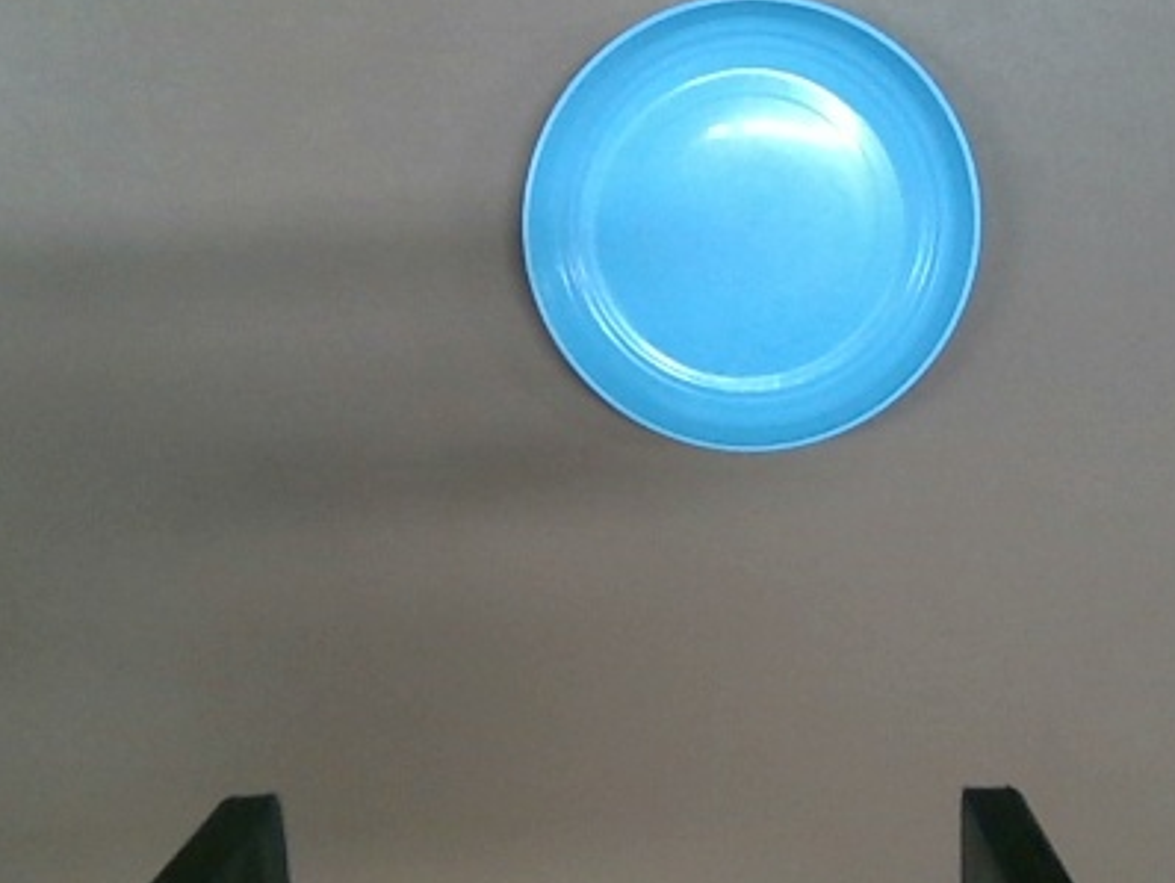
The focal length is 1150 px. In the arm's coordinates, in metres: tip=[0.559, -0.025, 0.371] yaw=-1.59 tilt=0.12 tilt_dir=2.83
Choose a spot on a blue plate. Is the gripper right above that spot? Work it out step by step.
Blue plate: at (751, 187)
Spot straight below the gripper: (699, 336)
Offset right in the image ≈ 0.024 m
Offset up in the image ≈ 0.066 m
Image right, in the arm's axes = (cos(yaw), sin(yaw)) = (cos(-1.59), sin(-1.59)) = (-0.019, -1.000)
Image up, in the arm's axes = (-sin(yaw), cos(yaw)) = (1.000, -0.019)
Move = offset right × image right + offset up × image up = 0.024 × (-0.019, -1.000) + 0.066 × (1.000, -0.019) = (0.066, -0.025) m
Target = tip + move = (0.559, -0.025) + (0.066, -0.025) = (0.625, -0.050) m
Length of the move = √(0.066² + (-0.025)²) = 0.071 m
Lined up (within 0.02 m)? 0.071 ≥ 0.02, so no
